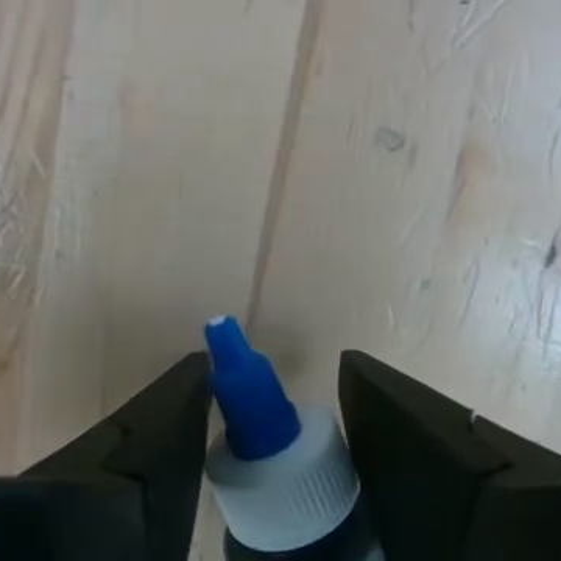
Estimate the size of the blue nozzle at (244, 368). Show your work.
Real size ~ 2.6 cm
Endpoints: (230, 317), (270, 455)
Size in pixels = sqrt((270 - 230)**2 + (455 - 317)**2) = 144 px
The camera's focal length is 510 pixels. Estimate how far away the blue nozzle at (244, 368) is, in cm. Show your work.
Depth = focal length * real size / size in pixels = 510 * 2.6 / 144 = 9.2 cm
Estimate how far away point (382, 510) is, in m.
0.084
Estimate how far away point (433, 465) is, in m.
0.067
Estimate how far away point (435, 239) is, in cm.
11.4
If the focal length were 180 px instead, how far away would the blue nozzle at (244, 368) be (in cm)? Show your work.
Depth = focal length * real size / size in pixels = 180 * 2.6 / 144 = 3.2 cm
